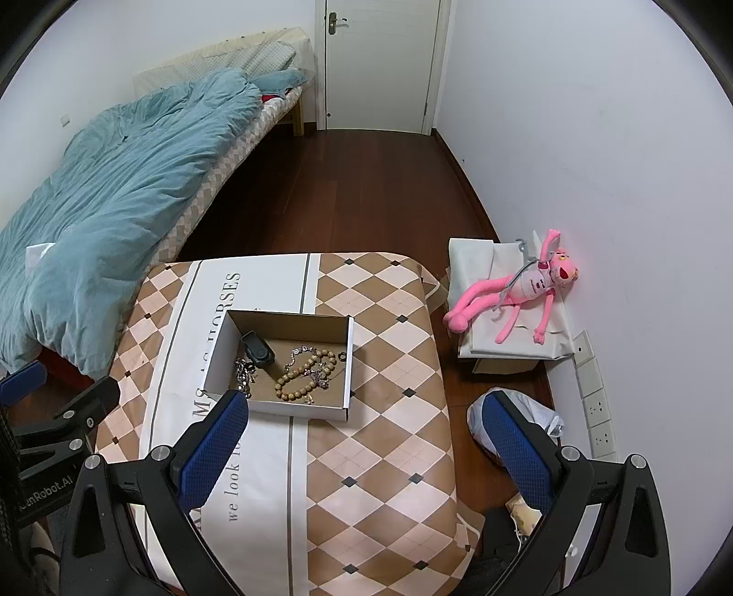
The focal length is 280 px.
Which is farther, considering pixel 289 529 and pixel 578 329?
pixel 578 329

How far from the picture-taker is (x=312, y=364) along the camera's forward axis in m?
0.385

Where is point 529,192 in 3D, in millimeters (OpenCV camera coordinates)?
(601, -435, 837)

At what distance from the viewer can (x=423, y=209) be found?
134.7cm

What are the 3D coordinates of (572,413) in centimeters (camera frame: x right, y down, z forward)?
(60.1, 29.2, 61.5)

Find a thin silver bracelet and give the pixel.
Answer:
(300, 353)

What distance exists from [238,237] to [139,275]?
77.5 cm

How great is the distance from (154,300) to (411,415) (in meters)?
0.504

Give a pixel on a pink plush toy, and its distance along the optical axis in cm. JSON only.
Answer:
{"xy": [518, 289], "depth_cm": 74.2}

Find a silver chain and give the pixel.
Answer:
(243,374)

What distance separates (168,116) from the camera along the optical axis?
975 millimetres

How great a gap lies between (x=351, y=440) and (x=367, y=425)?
29 millimetres

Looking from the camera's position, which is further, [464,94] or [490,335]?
[464,94]

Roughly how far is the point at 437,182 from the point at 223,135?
1218 millimetres

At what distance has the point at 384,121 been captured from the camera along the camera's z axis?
188.4 centimetres

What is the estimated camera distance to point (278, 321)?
1.214ft

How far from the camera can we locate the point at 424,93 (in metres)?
1.646

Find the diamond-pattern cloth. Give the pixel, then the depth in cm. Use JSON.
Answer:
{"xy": [376, 449], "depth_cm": 32.9}

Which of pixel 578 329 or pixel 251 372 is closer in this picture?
pixel 251 372

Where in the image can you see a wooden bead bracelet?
(300, 378)

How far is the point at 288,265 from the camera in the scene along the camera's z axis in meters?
0.494

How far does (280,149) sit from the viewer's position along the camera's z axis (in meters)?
1.713

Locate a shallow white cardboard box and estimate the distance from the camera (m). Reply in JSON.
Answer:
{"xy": [349, 367], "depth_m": 0.318}
